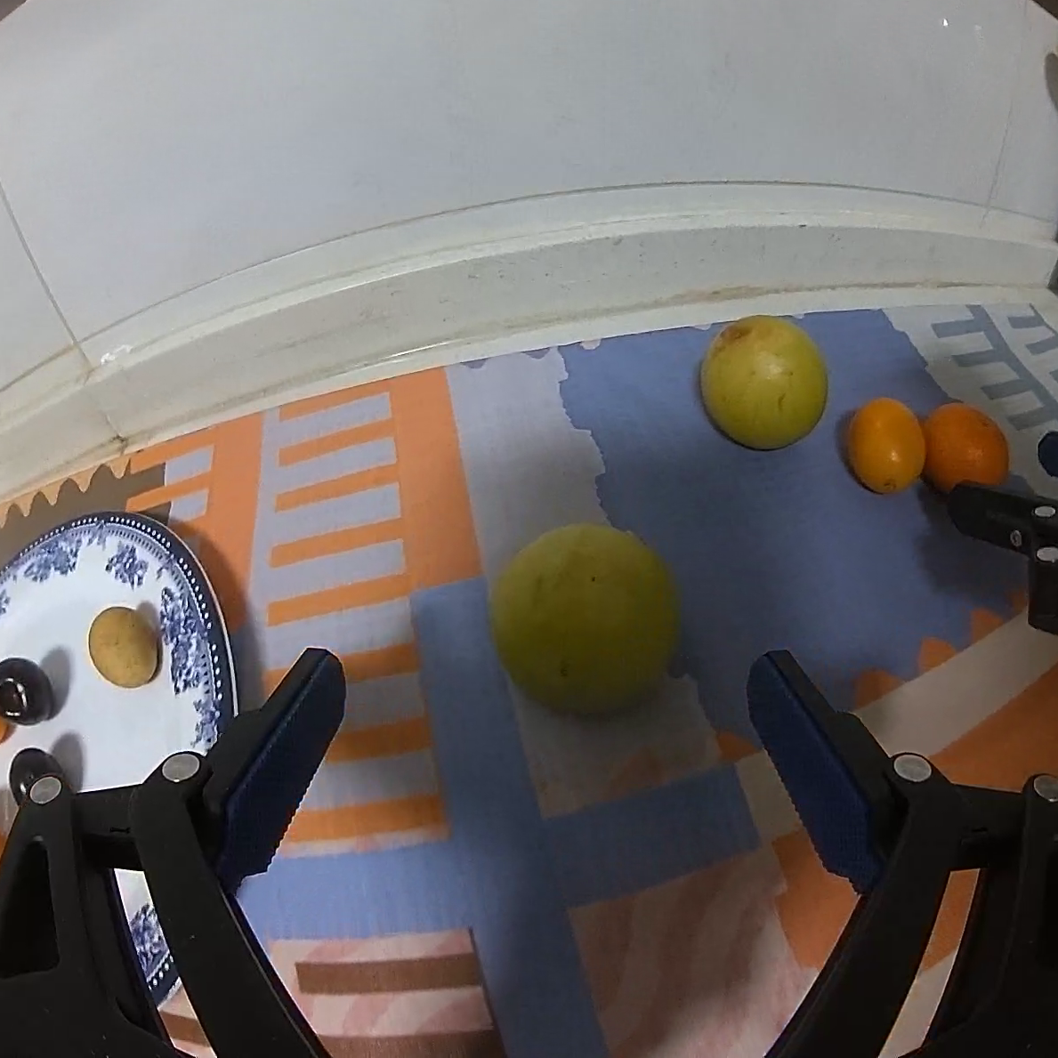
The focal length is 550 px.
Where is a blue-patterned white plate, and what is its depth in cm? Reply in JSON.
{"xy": [109, 734], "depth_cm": 13.4}
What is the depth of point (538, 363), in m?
0.233
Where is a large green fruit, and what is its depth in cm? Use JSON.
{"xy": [585, 606], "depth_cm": 11.9}
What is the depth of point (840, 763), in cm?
7.0
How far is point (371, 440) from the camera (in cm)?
21.3
